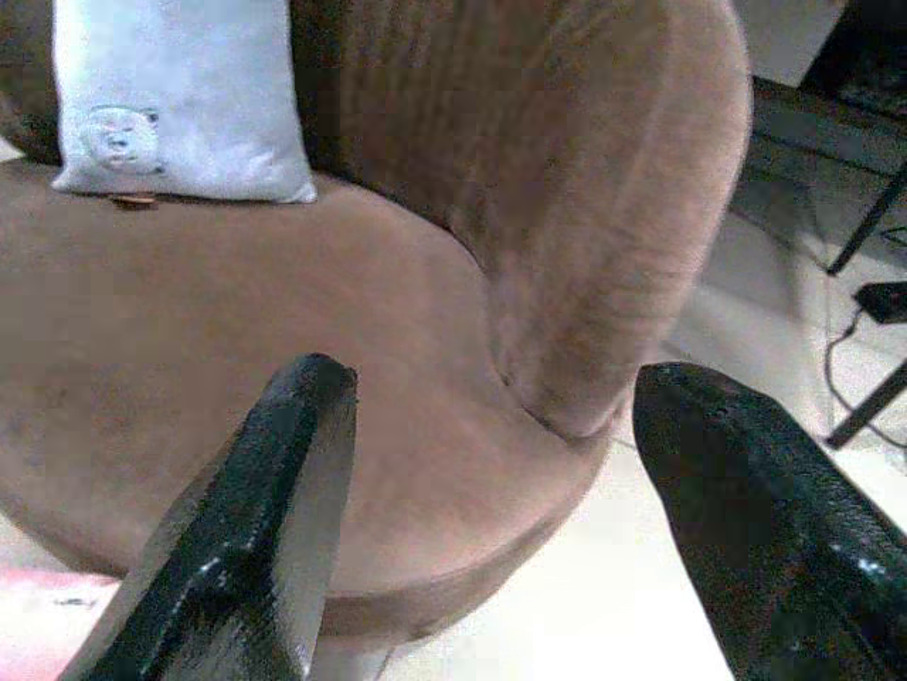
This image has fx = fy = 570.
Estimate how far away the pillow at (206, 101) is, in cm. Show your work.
Actual size: about 24.3 cm
Edges: (60, 101), (295, 101)
Size in pixels = 295 - 60 = 235 px
Depth = focal length * actual size / size in pixels = 570 * 24.3 / 235 = 58.9 cm
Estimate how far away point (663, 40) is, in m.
0.458
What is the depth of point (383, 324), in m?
0.573
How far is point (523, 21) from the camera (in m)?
0.575
